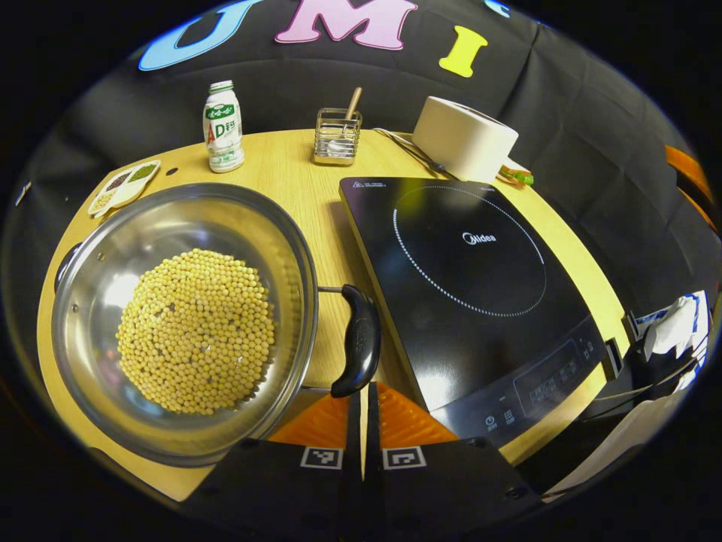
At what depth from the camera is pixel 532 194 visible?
464 mm

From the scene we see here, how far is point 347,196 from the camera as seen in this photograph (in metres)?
0.254

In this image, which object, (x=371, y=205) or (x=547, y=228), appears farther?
(x=547, y=228)

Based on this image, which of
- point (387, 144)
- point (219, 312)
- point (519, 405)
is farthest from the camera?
point (387, 144)

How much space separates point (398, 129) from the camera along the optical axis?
582 mm

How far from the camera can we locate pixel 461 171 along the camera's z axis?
15.20 inches

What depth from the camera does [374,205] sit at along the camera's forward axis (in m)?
0.249

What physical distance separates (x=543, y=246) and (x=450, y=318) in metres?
0.204

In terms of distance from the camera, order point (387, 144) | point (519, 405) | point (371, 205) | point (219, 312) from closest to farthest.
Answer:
point (519, 405) → point (219, 312) → point (371, 205) → point (387, 144)

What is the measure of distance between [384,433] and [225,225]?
0.244m

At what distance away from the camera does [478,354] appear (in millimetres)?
162

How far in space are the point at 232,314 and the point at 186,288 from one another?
0.062 meters

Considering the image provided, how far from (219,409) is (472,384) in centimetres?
19.9

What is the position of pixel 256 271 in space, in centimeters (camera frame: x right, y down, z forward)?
(-10.0, 0.0, 21.4)

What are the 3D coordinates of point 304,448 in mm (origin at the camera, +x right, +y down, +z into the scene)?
(-20, 70, 61)

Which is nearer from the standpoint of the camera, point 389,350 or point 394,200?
point 389,350

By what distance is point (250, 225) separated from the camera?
0.212 meters

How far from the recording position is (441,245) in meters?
0.226

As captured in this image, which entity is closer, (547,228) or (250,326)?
(250,326)

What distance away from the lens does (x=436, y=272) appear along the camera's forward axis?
0.671 ft

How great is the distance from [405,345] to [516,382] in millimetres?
106

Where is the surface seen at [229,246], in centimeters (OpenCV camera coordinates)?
(-13.6, -2.9, 22.2)

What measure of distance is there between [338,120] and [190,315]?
360mm
